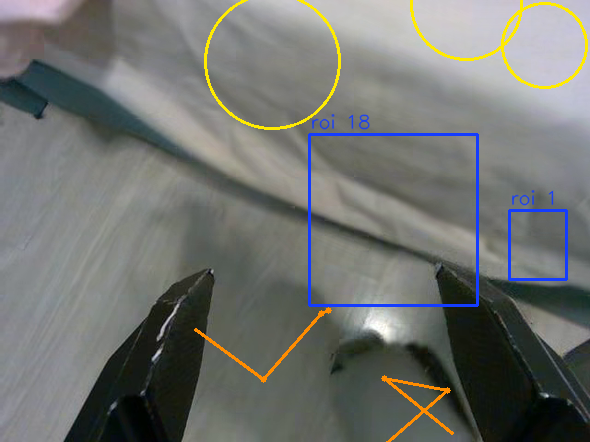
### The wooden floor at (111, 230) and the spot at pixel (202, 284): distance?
Straight line: 61.0 centimetres.

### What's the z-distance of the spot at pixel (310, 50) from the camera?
The depth is 20.8 centimetres.

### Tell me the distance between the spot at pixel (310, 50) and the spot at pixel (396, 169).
Roughly 10.6 centimetres in a straight line.

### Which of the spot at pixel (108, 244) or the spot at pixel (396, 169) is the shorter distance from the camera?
That would be the spot at pixel (396, 169).

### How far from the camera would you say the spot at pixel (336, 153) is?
That's 28.5 centimetres.

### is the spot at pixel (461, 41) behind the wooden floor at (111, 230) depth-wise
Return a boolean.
false

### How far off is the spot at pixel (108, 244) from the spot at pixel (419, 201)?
approx 53.8 centimetres

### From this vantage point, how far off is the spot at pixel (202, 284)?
About 10.1 centimetres from the camera.

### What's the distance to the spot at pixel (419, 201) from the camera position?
The depth is 29.3 centimetres.

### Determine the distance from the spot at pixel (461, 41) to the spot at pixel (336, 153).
Best guess: 12.1 centimetres.

